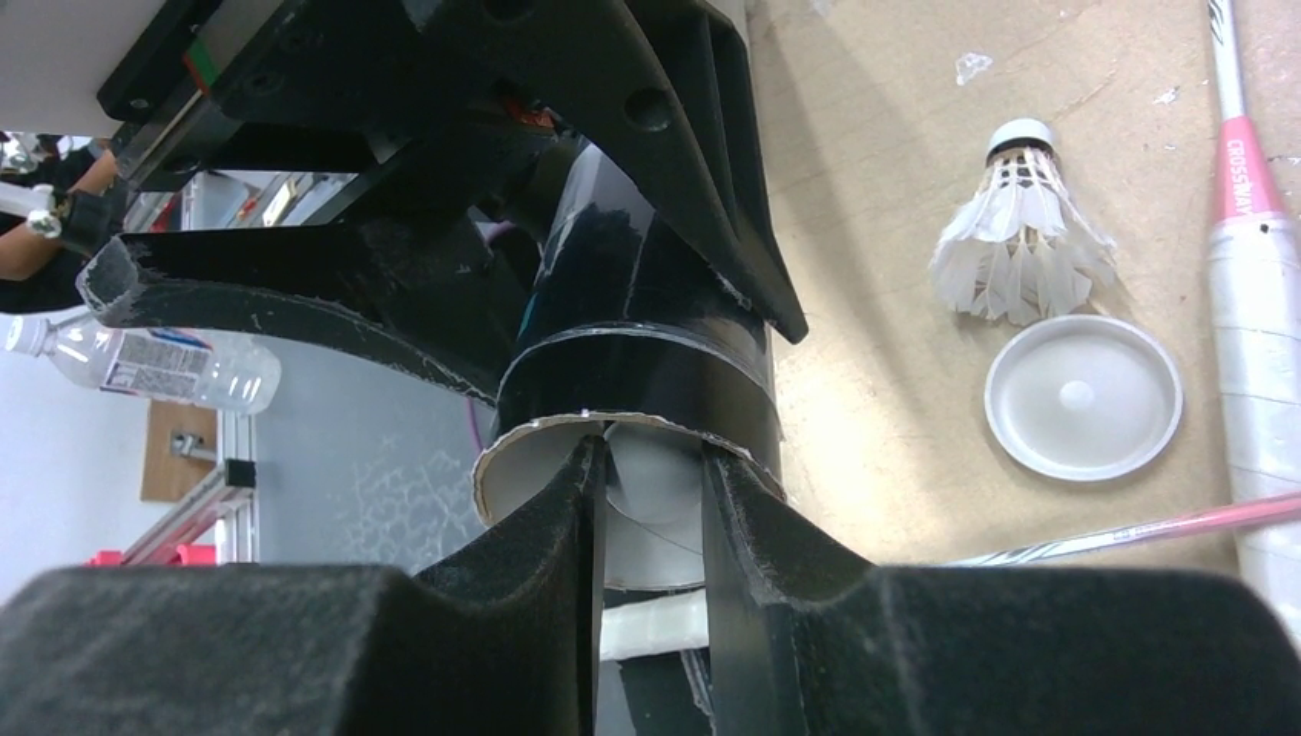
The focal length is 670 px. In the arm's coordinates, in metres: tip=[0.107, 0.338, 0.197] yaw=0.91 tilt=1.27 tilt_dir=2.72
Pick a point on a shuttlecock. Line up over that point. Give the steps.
Shuttlecock: at (1022, 253)
Where the gripper would land: (655, 446)
Error right in the image ≈ 0.062 m
Error up in the image ≈ 0.089 m
Image right, in the arm's axes = (cos(yaw), sin(yaw)) = (cos(0.91), sin(0.91)) = (0.614, 0.790)
Image up, in the arm's axes = (-sin(yaw), cos(yaw)) = (-0.790, 0.614)
Move = error right * image right + error up * image up = 0.062 * (0.614, 0.790) + 0.089 * (-0.790, 0.614) = (-0.032, 0.104) m
New position = tip + move = (0.107, 0.338) + (-0.032, 0.104) = (0.075, 0.442) m
Length of the move = sqrt((-0.032)^2 + 0.104^2) = 0.109 m
Lined up already (within 0.02 m)? 0.109 >= 0.02, so no
